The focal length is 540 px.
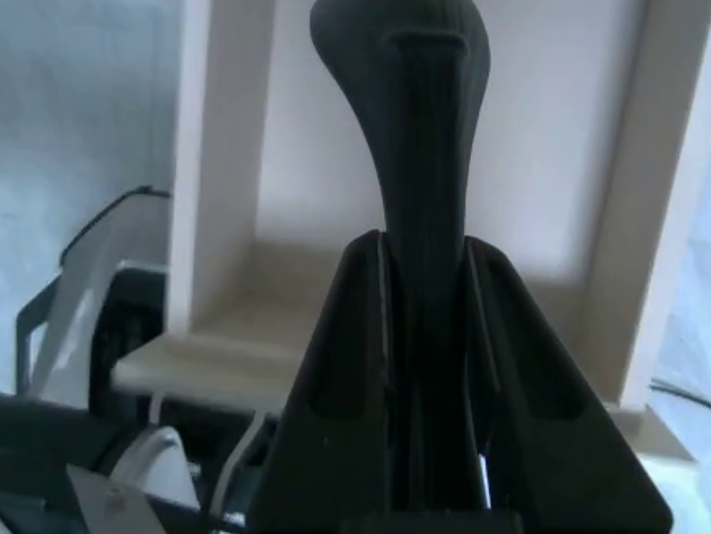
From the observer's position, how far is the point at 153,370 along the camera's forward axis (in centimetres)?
37.0

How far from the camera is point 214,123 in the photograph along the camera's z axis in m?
0.37

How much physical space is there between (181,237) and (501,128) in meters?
0.28

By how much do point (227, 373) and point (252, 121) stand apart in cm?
20.0

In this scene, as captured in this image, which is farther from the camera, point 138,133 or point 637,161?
point 138,133

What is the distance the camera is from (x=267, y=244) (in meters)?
0.52

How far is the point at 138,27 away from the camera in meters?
0.87

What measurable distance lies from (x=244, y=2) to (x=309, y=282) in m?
0.25

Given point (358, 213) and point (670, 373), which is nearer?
point (358, 213)

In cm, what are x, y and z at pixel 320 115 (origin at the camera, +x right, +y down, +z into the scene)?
(-3.0, -13.1, 47.3)

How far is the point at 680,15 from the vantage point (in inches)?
13.89

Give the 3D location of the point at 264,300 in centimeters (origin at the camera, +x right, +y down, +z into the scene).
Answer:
(-8.3, 3.1, 50.5)

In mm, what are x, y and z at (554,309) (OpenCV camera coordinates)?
(186, 40, 498)

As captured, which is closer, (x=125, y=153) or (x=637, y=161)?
(x=637, y=161)

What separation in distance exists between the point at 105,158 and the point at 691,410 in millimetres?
1068

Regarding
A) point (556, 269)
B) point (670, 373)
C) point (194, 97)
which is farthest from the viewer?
point (670, 373)

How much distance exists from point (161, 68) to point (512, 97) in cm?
64.4

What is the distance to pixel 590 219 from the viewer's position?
0.47 m

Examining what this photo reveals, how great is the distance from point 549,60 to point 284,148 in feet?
0.77

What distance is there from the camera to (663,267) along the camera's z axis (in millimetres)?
345

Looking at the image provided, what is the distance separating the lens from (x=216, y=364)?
39.7cm

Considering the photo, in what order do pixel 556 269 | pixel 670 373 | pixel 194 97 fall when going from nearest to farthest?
pixel 194 97
pixel 556 269
pixel 670 373

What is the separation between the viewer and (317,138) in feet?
1.58
